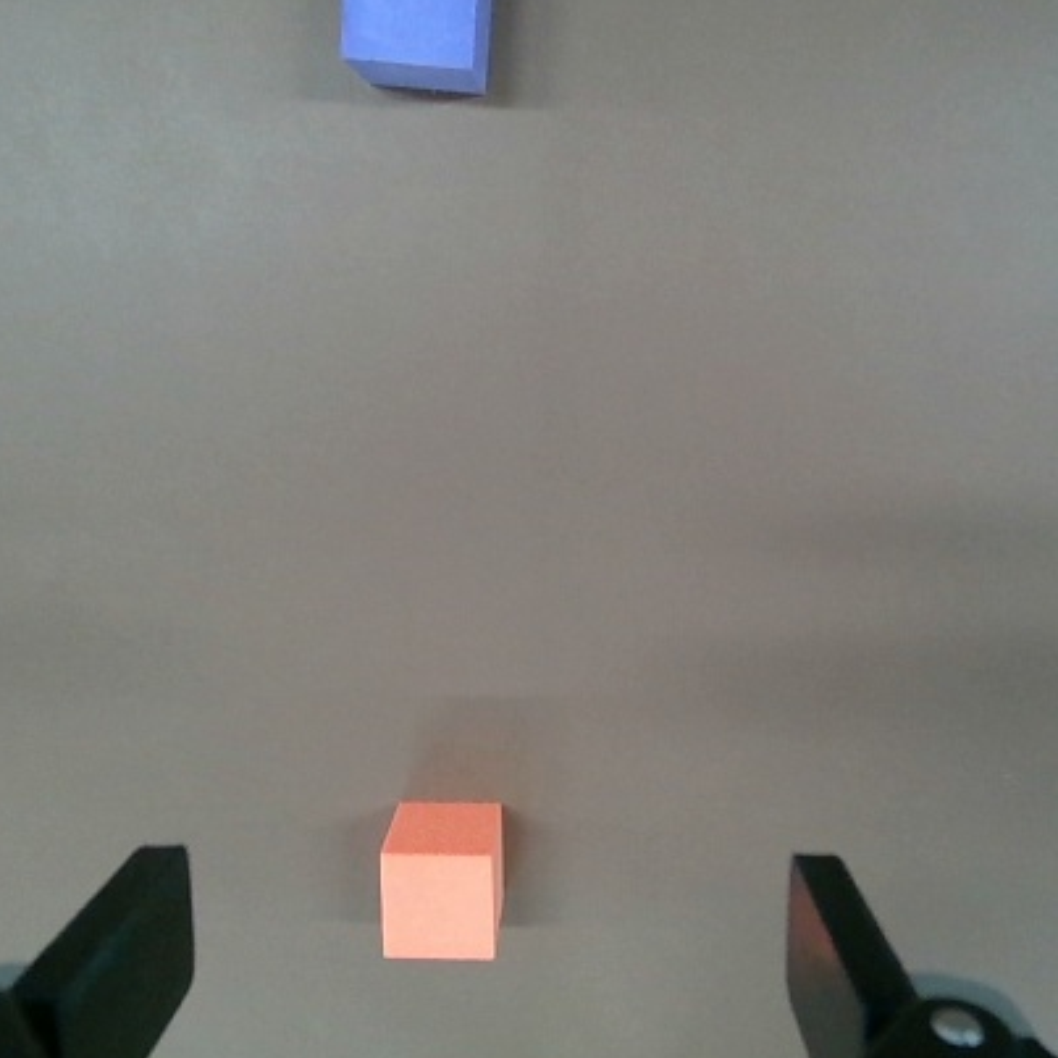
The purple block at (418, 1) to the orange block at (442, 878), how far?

43.2 centimeters.

